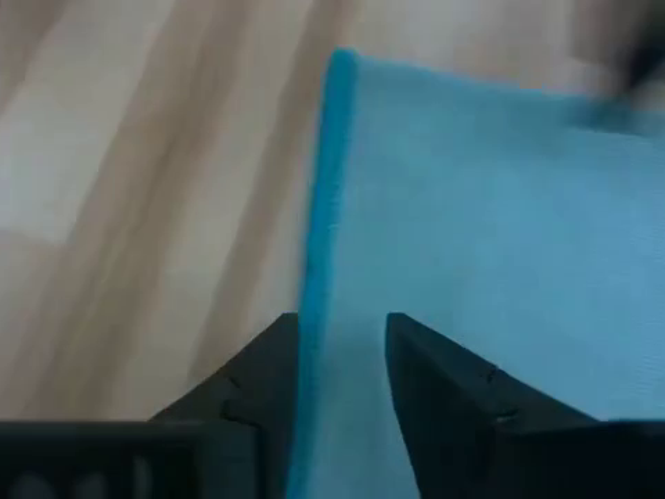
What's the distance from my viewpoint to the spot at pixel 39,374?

10.6 centimeters

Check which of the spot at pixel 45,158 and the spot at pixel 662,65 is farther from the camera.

the spot at pixel 662,65

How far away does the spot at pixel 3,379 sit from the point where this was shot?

10.4 centimeters

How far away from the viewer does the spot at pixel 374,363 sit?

11.9 centimeters

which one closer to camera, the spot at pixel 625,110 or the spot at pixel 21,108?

the spot at pixel 21,108

